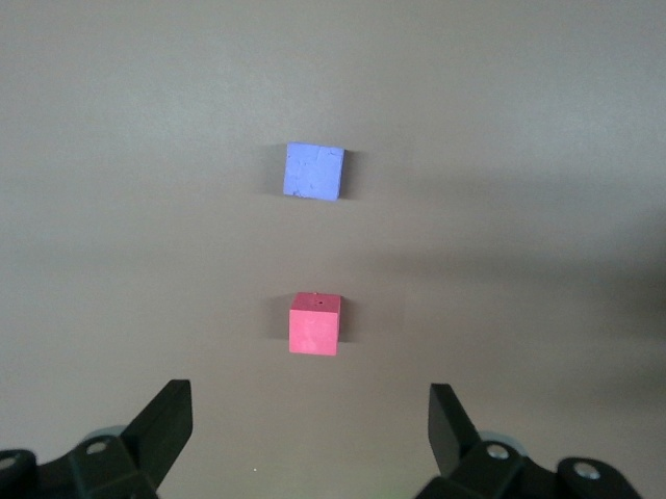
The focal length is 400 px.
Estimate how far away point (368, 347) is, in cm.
56.7
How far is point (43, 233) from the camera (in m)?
0.549
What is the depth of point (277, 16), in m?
0.464
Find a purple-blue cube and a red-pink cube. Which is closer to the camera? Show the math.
Purple-blue cube: pixel (314, 172), depth ≈ 45.1 cm
Red-pink cube: pixel (314, 323), depth ≈ 49.8 cm
Comparison: 45.1 < 49.8
Closer: purple-blue cube
